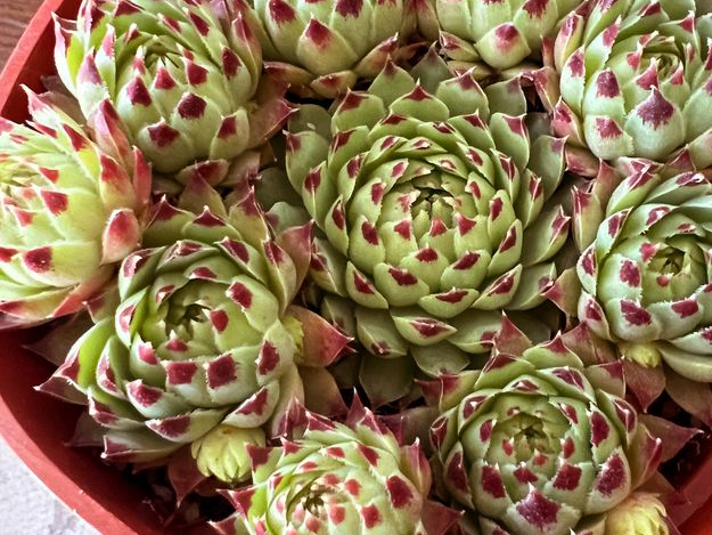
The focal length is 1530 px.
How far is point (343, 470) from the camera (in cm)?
27.8
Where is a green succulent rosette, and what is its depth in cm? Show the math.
Position in the image: (424, 217)
Endpoints: (424, 371), (427, 59)
Size in pixels = √((427 - 424)² + (371 - 59)²) = 312 px
Actual size ≈ 6.2 cm
Depth = focal length · actual size / size in pixels = 1530 · 6.2 / 312 = 30.4 cm
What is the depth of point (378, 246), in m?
0.298
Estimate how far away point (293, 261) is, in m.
0.299
